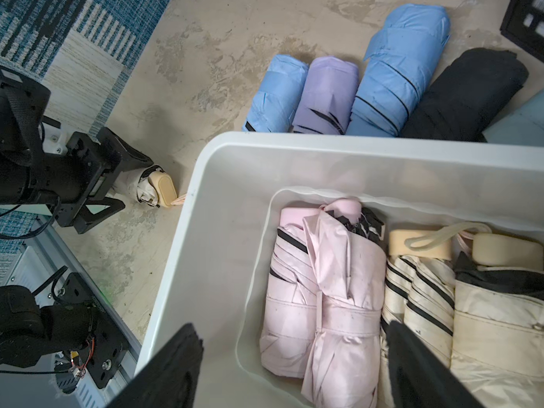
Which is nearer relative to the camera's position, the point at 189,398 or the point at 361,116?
the point at 189,398

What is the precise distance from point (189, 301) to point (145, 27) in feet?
2.193

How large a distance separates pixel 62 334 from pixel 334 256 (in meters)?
0.419

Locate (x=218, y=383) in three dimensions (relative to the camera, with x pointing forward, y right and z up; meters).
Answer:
(0.249, -0.047, -0.150)

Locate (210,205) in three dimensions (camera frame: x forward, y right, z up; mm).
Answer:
(227, -51, 0)

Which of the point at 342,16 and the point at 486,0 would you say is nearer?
the point at 486,0

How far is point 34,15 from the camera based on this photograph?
1.656ft

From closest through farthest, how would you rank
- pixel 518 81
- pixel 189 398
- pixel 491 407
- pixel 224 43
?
pixel 189 398
pixel 491 407
pixel 518 81
pixel 224 43

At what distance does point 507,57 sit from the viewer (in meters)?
0.220

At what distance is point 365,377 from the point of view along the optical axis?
0.674 feet

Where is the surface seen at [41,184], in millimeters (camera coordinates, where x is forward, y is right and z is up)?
(297, -242, 20)

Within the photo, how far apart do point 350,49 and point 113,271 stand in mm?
501

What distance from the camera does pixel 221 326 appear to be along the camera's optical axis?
257 millimetres

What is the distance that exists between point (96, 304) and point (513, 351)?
55.0 centimetres

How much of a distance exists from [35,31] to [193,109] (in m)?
0.341

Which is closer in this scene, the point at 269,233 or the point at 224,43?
the point at 269,233

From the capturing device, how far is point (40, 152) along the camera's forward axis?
0.926ft

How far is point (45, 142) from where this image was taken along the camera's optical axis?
0.318 m

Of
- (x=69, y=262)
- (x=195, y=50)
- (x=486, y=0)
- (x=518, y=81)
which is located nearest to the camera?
(x=518, y=81)

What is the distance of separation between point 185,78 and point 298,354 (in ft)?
1.542

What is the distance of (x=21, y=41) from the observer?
0.507 metres

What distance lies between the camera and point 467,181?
155 millimetres

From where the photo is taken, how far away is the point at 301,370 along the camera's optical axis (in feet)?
0.814
